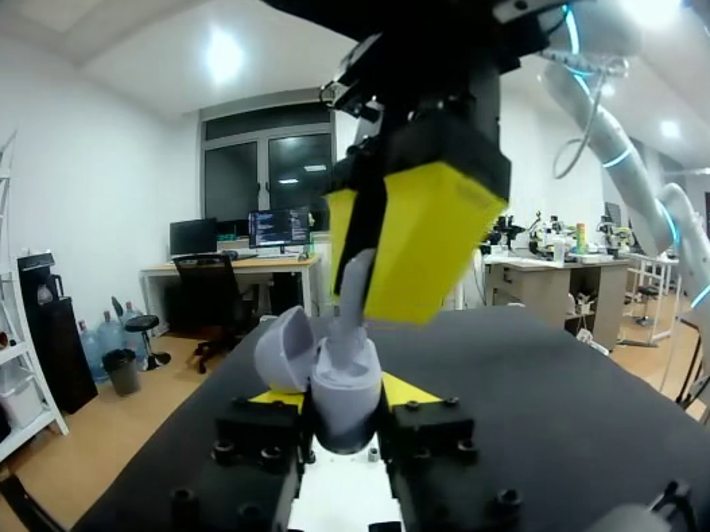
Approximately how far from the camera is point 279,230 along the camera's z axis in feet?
7.856

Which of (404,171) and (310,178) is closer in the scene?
(404,171)

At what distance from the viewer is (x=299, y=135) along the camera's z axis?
284.7cm

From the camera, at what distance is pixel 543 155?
7.948ft

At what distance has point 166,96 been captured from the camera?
6.684 ft

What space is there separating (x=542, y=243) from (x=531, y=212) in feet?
1.569

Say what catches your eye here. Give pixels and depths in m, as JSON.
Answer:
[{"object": "pale lavender earbud case", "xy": [340, 391], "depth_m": 0.083}]

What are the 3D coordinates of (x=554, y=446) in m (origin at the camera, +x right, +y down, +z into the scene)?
(0.208, 0.184, 0.192)

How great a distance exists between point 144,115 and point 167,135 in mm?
440

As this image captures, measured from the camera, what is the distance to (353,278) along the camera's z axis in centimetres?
7.6

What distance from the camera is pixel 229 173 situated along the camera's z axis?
294.0 cm

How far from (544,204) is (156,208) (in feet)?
13.320

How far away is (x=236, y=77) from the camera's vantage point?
6.894 feet

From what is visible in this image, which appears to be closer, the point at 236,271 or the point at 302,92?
the point at 236,271

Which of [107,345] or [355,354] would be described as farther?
[107,345]

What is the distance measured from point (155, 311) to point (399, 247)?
3037mm

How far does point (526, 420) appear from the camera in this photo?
24.7cm

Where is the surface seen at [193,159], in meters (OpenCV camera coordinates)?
(-1.931, -1.292, 2.840)
